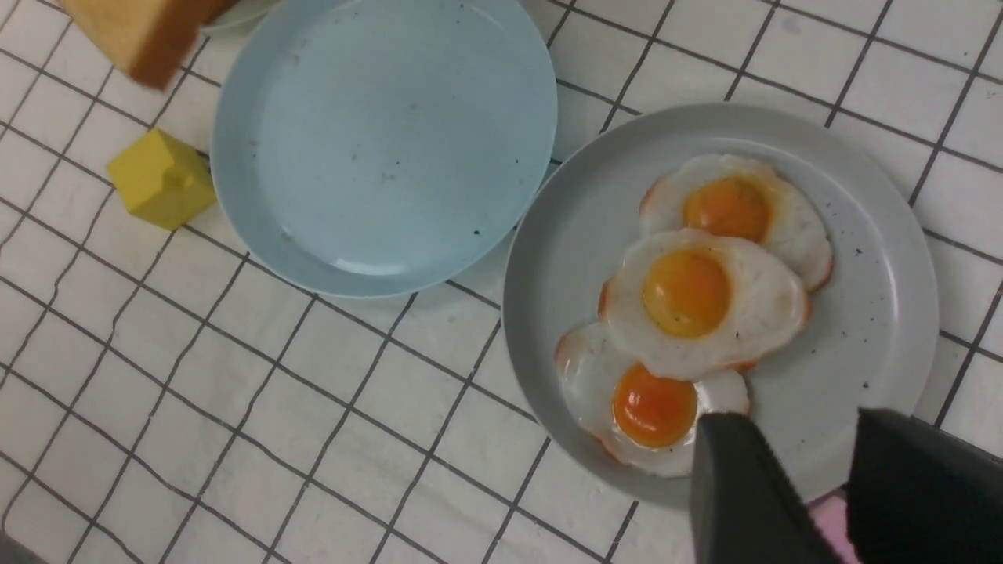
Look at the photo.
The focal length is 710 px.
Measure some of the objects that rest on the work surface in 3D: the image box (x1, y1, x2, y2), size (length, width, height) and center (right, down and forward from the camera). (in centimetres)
1. yellow block: [107, 129, 215, 230]; [4.1, 3.8, 3.4]; [-17.8, -5.3, 39.3] cm

